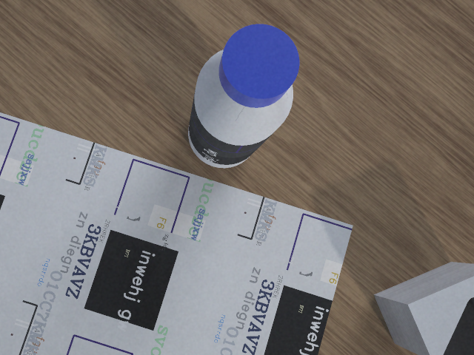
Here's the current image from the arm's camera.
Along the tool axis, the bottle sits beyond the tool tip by 107 millimeters.
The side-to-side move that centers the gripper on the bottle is 22 millimeters right.
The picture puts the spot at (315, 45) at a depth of 327 millimeters.
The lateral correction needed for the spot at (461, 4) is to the right.
